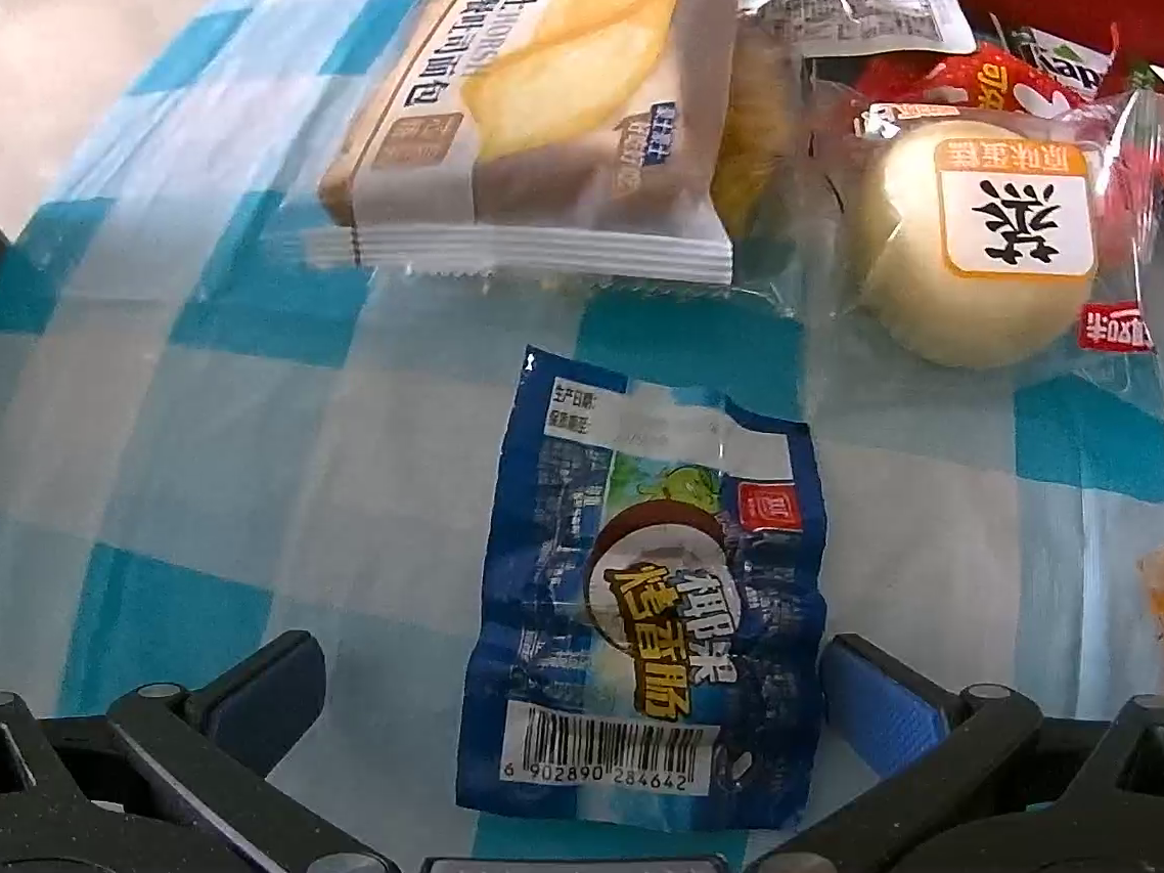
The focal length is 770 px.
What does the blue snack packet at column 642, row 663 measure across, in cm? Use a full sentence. The real width of the blue snack packet at column 642, row 663 is roughly 6.8 cm.
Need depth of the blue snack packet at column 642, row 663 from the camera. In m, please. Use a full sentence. The blue snack packet at column 642, row 663 lies at roughly 0.139 m from the camera.
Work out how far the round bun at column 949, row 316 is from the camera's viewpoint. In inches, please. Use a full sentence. Looking through the camera, the round bun at column 949, row 316 is about 5.8 in away.
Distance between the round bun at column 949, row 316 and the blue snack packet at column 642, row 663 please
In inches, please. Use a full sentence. The estimated distance from the blue snack packet at column 642, row 663 to the round bun at column 949, row 316 is 3.8 in.
